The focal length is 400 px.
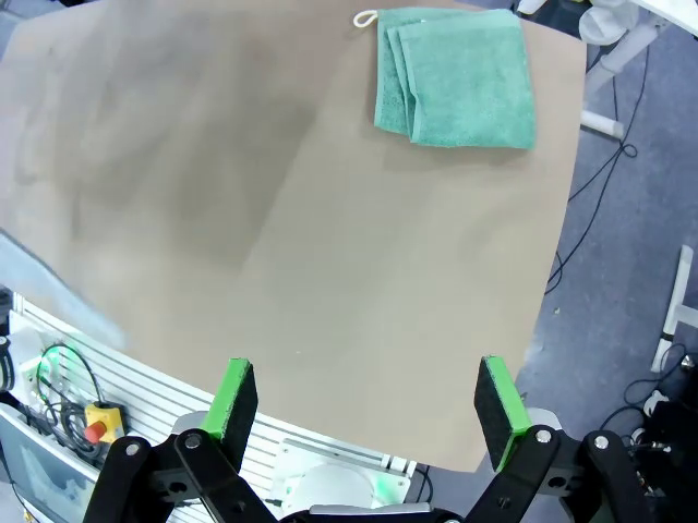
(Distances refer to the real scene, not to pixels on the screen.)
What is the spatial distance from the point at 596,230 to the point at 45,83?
1.627m

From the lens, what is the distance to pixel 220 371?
1.701ft

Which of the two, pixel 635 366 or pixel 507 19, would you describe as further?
pixel 635 366

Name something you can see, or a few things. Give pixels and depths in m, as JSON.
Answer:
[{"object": "green towel", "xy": [458, 76], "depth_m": 0.405}]

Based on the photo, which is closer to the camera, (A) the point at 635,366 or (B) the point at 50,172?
(B) the point at 50,172

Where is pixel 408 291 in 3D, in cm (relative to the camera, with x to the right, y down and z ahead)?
(6.7, 2.6, 46.5)

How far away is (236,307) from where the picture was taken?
1.658ft

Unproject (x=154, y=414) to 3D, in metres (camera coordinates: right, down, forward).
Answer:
(-0.408, 0.300, 0.714)

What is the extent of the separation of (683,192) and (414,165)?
54.67 inches

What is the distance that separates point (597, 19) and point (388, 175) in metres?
0.879

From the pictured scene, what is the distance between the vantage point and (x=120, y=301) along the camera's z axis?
541 millimetres

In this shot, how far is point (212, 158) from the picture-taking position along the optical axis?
1.622 ft

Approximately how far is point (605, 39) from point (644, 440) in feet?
4.551

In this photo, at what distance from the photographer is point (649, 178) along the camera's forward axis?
1.147 meters

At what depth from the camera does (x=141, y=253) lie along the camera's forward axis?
0.526 m

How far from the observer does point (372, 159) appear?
0.459 meters

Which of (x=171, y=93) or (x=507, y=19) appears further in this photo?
(x=171, y=93)

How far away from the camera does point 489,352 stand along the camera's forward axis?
0.454 meters
